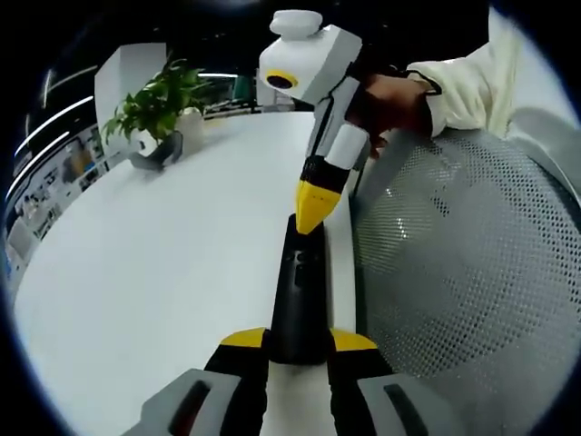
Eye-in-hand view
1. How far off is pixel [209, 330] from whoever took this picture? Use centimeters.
~12.1 cm.
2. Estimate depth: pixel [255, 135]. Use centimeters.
~54.3 cm.
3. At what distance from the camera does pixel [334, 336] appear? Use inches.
~3.6 in.
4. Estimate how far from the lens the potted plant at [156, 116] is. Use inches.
~13.5 in.
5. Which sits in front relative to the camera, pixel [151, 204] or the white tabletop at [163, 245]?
The white tabletop at [163, 245].
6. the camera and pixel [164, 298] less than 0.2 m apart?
Yes.
